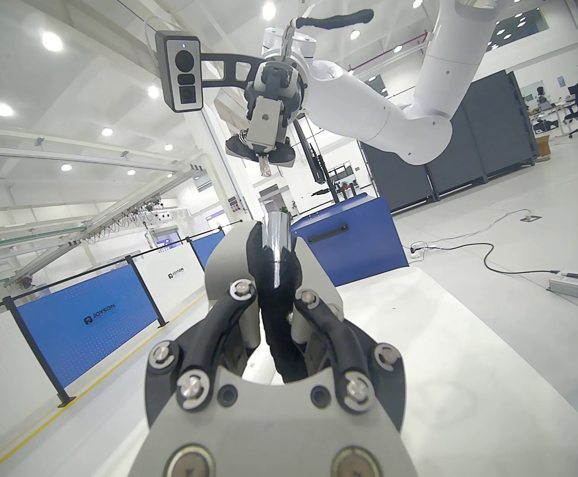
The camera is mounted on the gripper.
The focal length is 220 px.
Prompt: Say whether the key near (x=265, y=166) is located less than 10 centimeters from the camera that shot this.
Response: no

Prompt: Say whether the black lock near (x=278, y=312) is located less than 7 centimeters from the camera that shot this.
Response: no

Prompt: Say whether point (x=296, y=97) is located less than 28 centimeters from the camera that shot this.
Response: yes

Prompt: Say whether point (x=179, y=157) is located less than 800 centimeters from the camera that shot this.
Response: yes

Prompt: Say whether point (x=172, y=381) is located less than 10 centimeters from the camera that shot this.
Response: yes

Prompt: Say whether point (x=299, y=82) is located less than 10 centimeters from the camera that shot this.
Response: no

